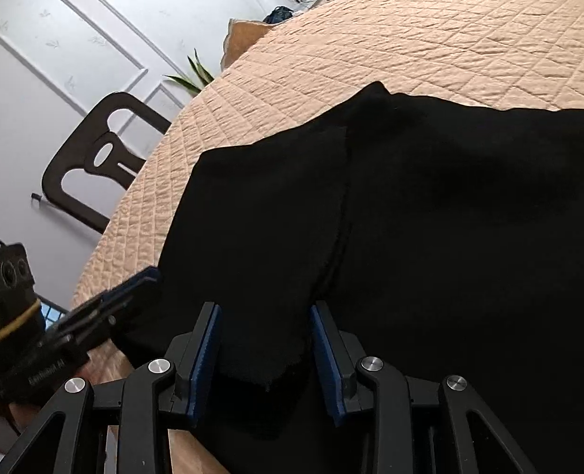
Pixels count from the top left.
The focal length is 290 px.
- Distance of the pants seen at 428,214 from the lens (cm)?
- 12 cm
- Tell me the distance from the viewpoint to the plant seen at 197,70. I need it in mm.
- 1452 mm
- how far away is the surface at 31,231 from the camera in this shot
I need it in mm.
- 848 mm
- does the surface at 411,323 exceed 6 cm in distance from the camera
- yes
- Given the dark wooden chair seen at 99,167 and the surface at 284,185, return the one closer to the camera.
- the surface at 284,185
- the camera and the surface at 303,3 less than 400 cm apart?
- yes
